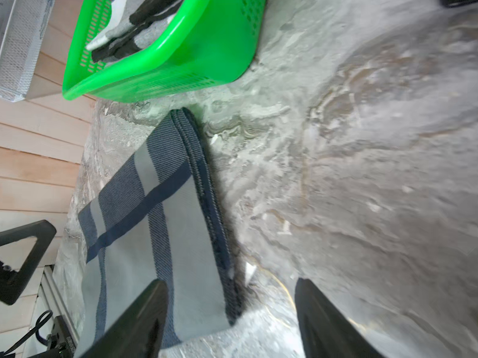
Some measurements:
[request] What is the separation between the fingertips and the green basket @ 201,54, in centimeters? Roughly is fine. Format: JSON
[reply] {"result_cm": 17}
